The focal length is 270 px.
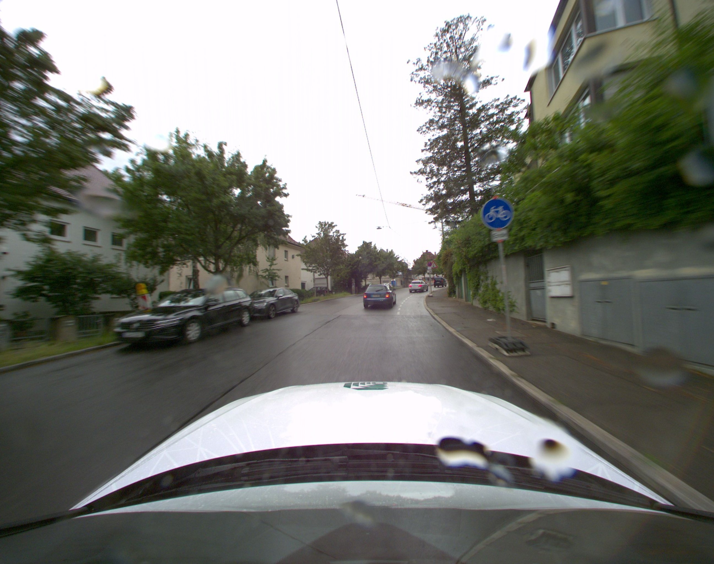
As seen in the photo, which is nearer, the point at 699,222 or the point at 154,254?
the point at 699,222

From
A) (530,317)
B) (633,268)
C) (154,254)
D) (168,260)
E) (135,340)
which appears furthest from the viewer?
(168,260)

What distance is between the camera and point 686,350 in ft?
12.6

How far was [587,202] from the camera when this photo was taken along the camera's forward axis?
216 inches

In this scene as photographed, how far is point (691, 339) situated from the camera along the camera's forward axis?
12.4ft

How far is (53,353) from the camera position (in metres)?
6.22

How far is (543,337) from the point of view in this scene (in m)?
5.99

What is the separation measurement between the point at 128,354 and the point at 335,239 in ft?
73.3

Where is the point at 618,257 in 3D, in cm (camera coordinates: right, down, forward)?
(477, -42, 497)

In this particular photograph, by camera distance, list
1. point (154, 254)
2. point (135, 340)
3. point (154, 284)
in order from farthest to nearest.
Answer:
1. point (154, 284)
2. point (154, 254)
3. point (135, 340)

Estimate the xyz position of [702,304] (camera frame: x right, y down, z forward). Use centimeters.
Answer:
(464, 33, 364)

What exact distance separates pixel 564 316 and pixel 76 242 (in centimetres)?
2297

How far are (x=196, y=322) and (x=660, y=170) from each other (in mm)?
9594

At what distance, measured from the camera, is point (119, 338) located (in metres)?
6.58

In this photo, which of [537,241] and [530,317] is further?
[530,317]

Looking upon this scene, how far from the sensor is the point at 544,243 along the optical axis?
6714 mm

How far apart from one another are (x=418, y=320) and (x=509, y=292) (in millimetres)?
3350

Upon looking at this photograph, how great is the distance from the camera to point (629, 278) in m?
4.74

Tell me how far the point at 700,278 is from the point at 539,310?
4.32 meters

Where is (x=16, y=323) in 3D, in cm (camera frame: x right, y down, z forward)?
(-1105, 136, 854)

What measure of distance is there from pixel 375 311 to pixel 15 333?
41.7 ft

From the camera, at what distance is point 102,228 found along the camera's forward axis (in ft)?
53.8

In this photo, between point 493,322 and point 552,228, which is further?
point 493,322
